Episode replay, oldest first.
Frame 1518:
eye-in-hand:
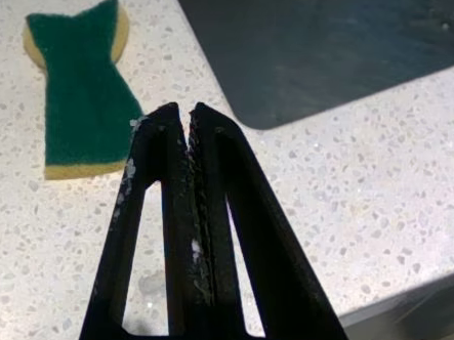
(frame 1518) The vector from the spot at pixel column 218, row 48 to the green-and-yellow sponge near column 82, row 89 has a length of 0.325 m.
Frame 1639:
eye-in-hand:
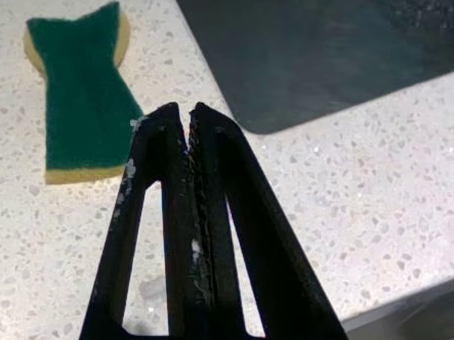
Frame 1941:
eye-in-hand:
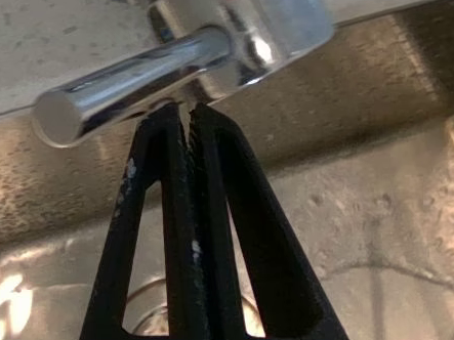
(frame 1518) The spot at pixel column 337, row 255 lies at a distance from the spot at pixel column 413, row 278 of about 0.035 m.
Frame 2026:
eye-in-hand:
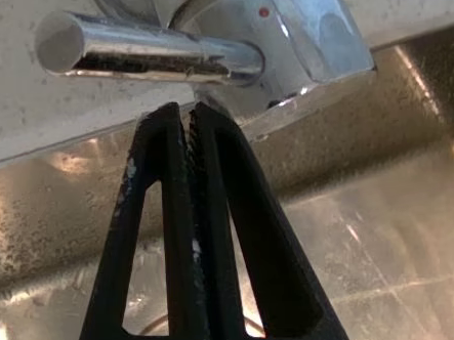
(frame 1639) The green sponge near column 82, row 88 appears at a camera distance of 0.338 m.
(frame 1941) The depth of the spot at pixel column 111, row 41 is 0.261 m.
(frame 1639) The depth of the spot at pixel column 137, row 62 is 0.372 m.
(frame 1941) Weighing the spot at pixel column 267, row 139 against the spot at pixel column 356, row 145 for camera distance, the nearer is the spot at pixel column 267, row 139.
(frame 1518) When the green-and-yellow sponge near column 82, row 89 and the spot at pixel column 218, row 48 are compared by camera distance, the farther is the spot at pixel column 218, row 48.
